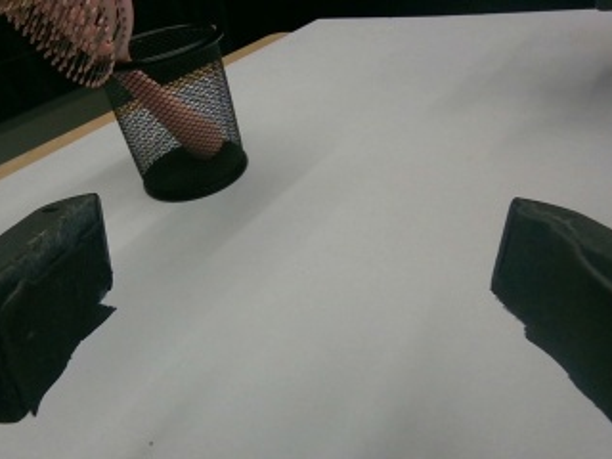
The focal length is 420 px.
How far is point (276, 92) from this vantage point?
0.444m

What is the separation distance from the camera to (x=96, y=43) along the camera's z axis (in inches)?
8.62

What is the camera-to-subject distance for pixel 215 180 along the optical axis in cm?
29.3

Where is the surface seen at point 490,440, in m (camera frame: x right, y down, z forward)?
(0.061, 0.071, 0.143)

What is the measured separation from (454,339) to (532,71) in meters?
0.319

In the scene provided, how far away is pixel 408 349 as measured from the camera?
175mm

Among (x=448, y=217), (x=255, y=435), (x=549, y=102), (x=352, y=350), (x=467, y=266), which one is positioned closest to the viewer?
(x=255, y=435)

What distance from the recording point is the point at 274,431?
0.153 m

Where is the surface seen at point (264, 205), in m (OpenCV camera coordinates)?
(-0.028, -0.016, 0.274)

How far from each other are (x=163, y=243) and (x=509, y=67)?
1.172 feet

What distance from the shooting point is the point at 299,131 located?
0.358 m

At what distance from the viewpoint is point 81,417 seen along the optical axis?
0.164 metres

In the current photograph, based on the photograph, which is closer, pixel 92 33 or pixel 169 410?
pixel 169 410

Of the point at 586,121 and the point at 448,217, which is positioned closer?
the point at 448,217

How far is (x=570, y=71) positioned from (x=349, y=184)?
0.815 ft

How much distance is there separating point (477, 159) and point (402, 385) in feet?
0.587

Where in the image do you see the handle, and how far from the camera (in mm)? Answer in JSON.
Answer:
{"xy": [173, 113], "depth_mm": 257}

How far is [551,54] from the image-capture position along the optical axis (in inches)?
16.45
